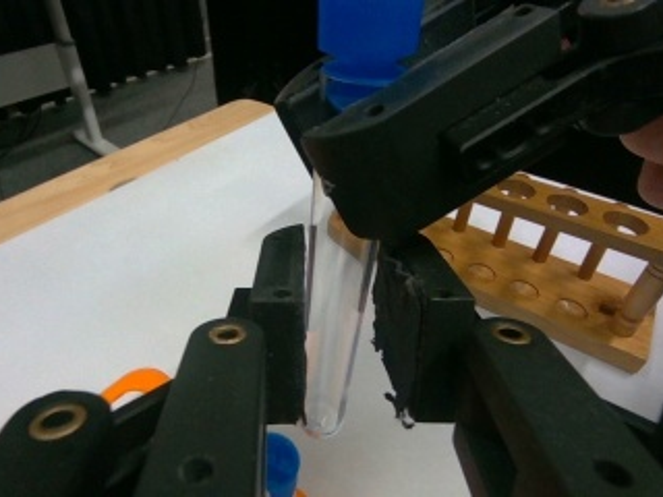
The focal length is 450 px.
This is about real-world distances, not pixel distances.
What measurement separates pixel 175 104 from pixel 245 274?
1937mm

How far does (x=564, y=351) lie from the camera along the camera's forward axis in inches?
11.67

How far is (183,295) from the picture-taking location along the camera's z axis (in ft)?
1.03

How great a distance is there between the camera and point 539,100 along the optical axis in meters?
0.07

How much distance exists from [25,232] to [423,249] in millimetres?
379

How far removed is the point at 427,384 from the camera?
0.07 m

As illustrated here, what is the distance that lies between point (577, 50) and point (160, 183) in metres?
0.40

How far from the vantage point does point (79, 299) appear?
30.4cm

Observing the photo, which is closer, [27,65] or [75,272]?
[75,272]

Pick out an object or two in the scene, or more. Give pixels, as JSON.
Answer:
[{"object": "clear test tube", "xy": [336, 311]}]

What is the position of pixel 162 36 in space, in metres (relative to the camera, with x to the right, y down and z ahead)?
(-0.851, -1.069, 2.202)

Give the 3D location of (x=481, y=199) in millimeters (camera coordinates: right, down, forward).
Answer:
(90, -29, 279)

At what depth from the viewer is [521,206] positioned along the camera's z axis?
0.27 metres

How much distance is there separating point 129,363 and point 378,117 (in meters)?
0.26

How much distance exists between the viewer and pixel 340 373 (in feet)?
0.32

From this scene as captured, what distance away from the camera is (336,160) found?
7.1 cm

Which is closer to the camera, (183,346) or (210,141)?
(183,346)

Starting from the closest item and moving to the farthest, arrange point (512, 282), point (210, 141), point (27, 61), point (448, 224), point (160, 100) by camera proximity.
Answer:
point (512, 282) < point (448, 224) < point (210, 141) < point (27, 61) < point (160, 100)
